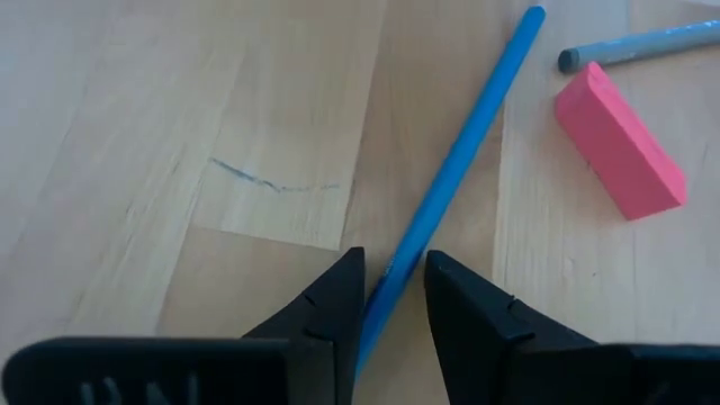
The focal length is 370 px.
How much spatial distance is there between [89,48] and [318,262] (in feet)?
0.31

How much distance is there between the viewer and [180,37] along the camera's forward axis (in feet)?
0.36

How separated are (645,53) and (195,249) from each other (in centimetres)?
13.9

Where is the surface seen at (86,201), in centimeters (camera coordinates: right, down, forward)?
(-7.5, -0.1, 9.8)

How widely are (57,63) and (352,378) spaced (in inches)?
4.78

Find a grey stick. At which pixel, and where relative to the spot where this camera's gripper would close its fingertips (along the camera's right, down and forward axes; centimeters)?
(641, 42), offset (7.0, -6.6, -0.6)

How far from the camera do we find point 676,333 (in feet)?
0.30

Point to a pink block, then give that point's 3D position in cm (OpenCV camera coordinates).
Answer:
(621, 142), at (6.9, -1.7, 9.7)

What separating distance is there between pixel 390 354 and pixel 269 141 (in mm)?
61

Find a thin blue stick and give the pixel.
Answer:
(461, 169)

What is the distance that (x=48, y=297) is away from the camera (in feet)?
0.29

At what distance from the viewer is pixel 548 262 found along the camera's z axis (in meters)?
0.09

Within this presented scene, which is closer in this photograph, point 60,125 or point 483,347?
point 483,347

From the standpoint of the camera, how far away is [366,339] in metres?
0.08

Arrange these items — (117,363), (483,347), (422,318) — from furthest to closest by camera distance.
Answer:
(422,318)
(483,347)
(117,363)

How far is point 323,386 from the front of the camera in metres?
0.05

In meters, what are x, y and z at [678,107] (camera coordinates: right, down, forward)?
(0.093, -0.029, 0.106)

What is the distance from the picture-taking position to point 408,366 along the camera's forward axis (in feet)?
0.28

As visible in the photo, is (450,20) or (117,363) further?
(450,20)

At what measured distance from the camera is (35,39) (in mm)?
107
